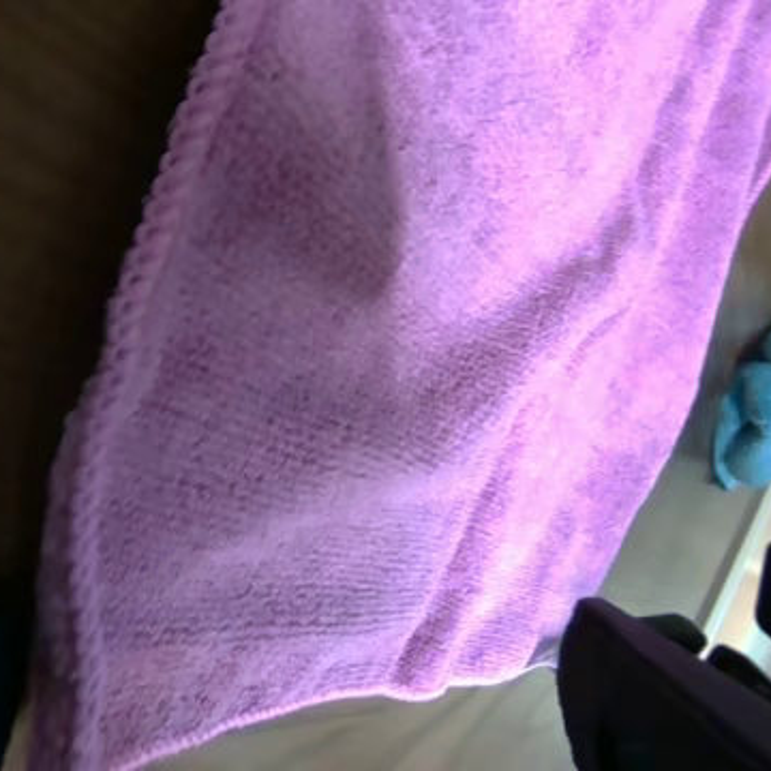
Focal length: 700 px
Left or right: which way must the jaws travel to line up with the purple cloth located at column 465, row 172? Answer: Right.
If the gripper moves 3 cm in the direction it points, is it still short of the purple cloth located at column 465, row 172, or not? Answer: Yes.
